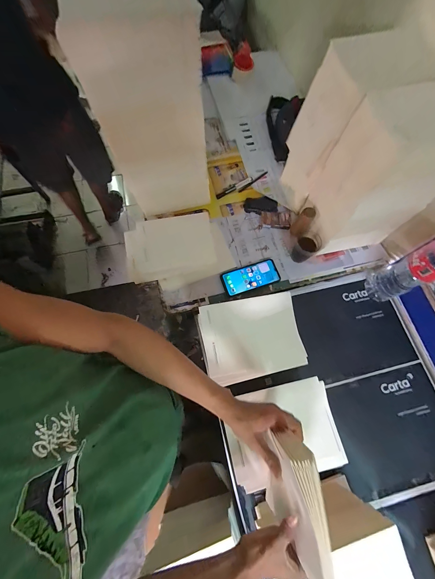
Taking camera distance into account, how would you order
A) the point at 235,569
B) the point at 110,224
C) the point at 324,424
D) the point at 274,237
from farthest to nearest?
the point at 110,224
the point at 274,237
the point at 324,424
the point at 235,569

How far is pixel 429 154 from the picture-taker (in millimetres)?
506

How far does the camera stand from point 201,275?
0.74 m

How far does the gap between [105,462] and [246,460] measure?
0.35 meters

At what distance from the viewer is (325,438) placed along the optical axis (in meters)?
0.50

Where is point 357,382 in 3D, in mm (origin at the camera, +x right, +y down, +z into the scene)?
(402, 268, 706)

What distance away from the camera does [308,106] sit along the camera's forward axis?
68.1 cm

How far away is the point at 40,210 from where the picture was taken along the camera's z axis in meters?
1.77

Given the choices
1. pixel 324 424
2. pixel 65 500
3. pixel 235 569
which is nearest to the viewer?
pixel 65 500

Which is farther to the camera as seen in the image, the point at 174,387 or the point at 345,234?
the point at 345,234

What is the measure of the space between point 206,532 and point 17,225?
1.97 m

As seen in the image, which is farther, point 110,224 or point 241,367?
point 110,224

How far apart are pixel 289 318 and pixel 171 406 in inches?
12.37

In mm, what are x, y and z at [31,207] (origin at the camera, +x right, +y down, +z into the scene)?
(-1329, -588, 1746)

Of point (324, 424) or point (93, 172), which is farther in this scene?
point (93, 172)

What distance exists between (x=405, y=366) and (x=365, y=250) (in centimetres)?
37.1

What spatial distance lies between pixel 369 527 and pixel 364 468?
8.59 inches

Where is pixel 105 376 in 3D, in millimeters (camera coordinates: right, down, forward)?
(-155, 120, 336)

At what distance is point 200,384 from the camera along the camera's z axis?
16.83 inches

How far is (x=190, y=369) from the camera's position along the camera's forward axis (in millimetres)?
426

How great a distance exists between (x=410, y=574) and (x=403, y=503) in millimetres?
181

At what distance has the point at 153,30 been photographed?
398 millimetres

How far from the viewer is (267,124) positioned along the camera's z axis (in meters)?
1.02
